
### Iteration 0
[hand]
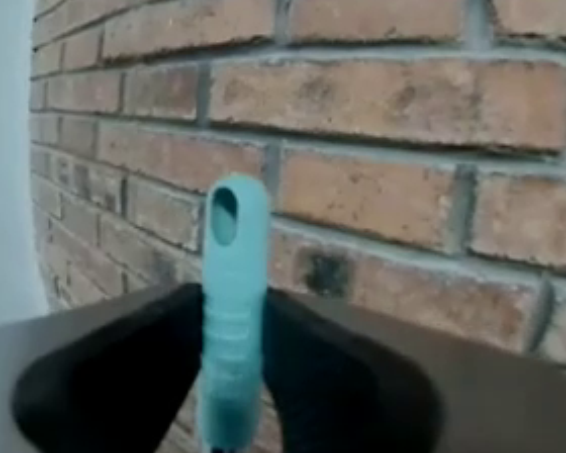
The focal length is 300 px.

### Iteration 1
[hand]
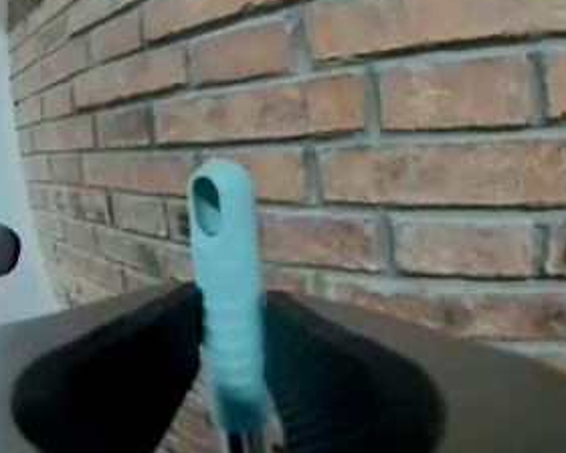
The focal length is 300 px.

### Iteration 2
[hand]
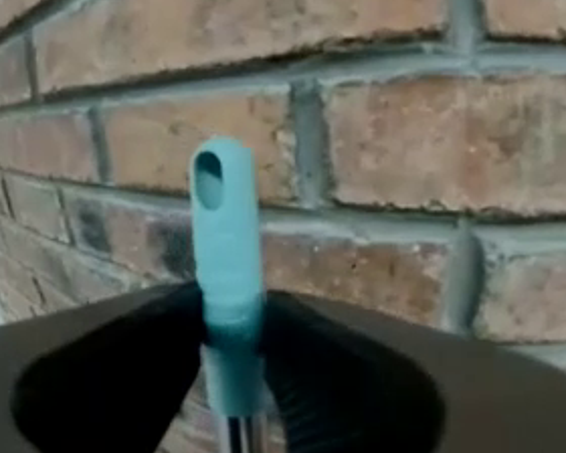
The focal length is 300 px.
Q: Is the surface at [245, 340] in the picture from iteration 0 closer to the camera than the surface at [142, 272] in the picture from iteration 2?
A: Yes
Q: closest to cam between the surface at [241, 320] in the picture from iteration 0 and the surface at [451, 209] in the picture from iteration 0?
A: The surface at [241, 320] in the picture from iteration 0
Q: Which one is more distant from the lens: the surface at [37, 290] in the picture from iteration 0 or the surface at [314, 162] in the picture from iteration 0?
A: The surface at [37, 290] in the picture from iteration 0
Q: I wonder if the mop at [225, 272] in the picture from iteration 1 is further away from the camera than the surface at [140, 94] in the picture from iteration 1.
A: No
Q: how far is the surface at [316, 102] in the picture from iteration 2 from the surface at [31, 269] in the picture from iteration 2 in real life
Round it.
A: About 0.34 m
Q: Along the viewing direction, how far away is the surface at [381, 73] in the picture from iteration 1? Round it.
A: About 0.20 m
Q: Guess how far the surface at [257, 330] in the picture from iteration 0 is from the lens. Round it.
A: About 0.11 m
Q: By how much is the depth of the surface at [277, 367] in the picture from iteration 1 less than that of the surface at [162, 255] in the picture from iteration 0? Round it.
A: 0.18 m
